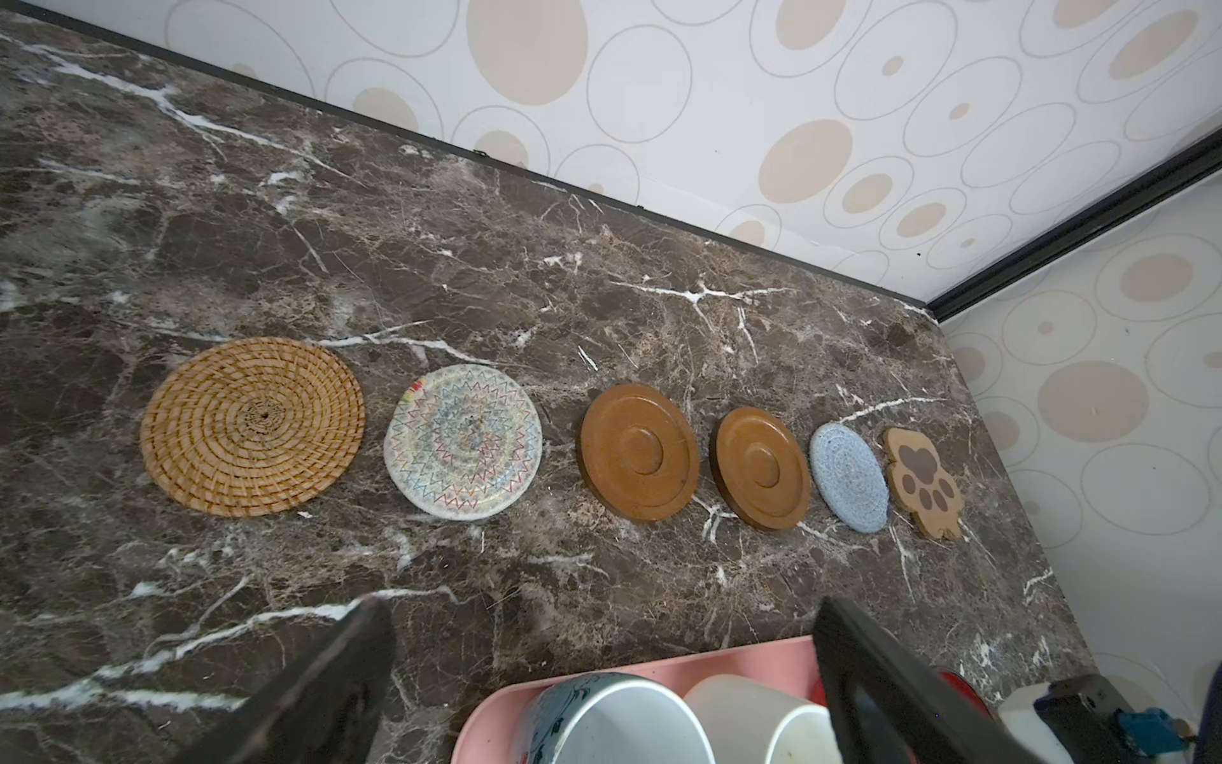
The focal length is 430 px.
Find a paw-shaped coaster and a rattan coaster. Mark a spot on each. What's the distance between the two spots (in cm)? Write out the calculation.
Paw-shaped coaster: at (923, 486), depth ≈ 49.3 cm
Rattan coaster: at (252, 428), depth ≈ 25.3 cm
Difference across the image ≈ 58.1 cm
Depth difference = 49.3 − 25.3 = 24.0 cm
Distance = √(difference across the image² + depth difference²) = √(58.1² + 24.0²) = 62.9 cm
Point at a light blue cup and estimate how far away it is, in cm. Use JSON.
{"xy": [608, 736], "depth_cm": 23.3}
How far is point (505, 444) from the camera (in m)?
0.310
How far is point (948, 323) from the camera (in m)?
0.743
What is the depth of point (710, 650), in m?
0.317
